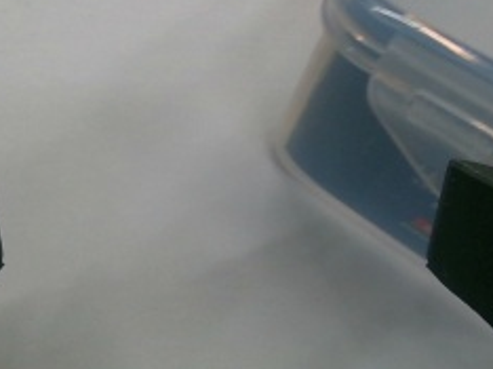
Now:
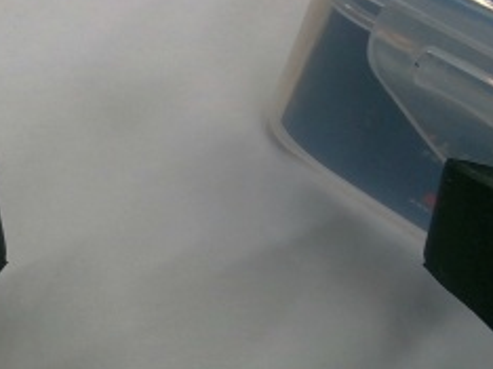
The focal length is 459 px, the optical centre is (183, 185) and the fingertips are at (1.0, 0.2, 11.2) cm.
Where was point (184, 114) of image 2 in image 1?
[194, 136]
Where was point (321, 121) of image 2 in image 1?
[322, 148]
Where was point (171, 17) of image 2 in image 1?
[186, 47]
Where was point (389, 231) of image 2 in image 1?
[381, 251]
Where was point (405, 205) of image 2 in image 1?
[397, 228]
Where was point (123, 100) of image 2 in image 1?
[138, 119]
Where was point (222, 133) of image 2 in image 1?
[229, 154]
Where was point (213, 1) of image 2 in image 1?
[226, 34]
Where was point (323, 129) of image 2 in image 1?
[324, 155]
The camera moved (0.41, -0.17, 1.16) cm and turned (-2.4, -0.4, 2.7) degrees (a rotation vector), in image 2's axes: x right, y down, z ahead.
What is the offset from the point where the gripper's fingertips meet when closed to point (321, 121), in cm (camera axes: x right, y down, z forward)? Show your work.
Match in image 1: (322, 148)
Lens distortion: small
With the camera's turn undone = (322, 148) rotated by (2.4, 0.4, -2.7) degrees = (324, 122)
Disparity in x = 324 - 321 = 3 px, too small to triangulate
Depth ~ 11.9 cm
Right of the camera = (x - centre x) * depth / focal length = (321 - 183) * 11.9 / 459 = 3.6 cm
Down from the camera = (y - centre y) * depth / focal length = (121 - 185) * 11.9 / 459 = -1.7 cm
From the fingertips = (right, down, depth) - fingertips = (3.6, -1.7, 11.9) - (1.0, 0.2, 11.2) = (2.6, -1.9, 0.7) cm
Between the fingers? maybe
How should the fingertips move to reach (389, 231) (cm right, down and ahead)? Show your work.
Match in image 1: (381, 251)
Lens distortion: small
With the camera's turn undone = (381, 251) rotated by (2.4, 0.4, -2.7) degrees = (386, 222)
Disparity in y = 222 - 231 = -9 px, too small to triangulate
Depth ~ 12.8 cm
Right of the camera = (x - centre x) * depth / focal length = (389 - 183) * 12.8 / 459 = 5.7 cm
Down from the camera = (y - centre y) * depth / focal length = (231 - 185) * 12.8 / 459 = 1.3 cm
From the fingertips = (right, down, depth) - fingertips = (5.7, 1.3, 12.8) - (1.0, 0.2, 11.2) = (4.7, 1.1, 1.6) cm
Between the fingers? maybe
